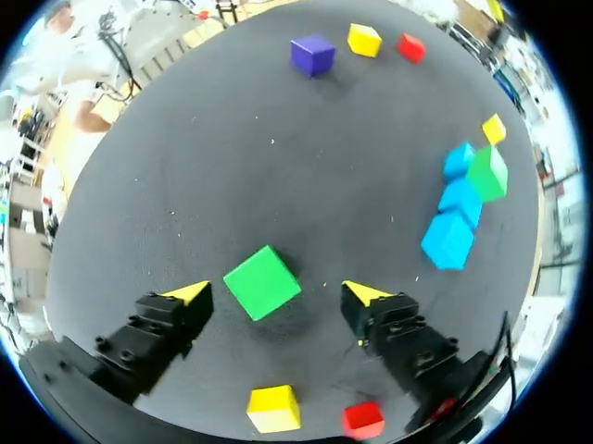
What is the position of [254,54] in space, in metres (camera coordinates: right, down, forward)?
(-0.032, -0.180, 0.162)

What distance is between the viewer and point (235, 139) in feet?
0.466

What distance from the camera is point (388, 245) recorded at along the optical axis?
12.6 cm

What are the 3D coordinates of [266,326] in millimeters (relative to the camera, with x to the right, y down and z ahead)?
(-11, 77, 119)

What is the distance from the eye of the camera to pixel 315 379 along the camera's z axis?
0.359 ft

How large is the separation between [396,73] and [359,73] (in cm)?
5.7

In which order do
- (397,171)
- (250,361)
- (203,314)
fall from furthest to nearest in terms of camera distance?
1. (397,171)
2. (250,361)
3. (203,314)

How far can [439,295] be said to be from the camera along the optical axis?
116 mm

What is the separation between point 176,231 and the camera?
0.132 metres

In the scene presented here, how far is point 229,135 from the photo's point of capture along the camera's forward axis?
5.63 inches

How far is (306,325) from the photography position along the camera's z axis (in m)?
0.118

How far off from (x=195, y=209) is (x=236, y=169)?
0.042m

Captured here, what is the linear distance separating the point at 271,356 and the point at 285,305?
0.044 meters

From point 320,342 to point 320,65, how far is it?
0.232 m

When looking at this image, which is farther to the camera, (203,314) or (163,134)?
(163,134)

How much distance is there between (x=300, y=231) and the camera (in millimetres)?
129

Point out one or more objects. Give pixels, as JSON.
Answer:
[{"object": "red cube", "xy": [363, 419]}]
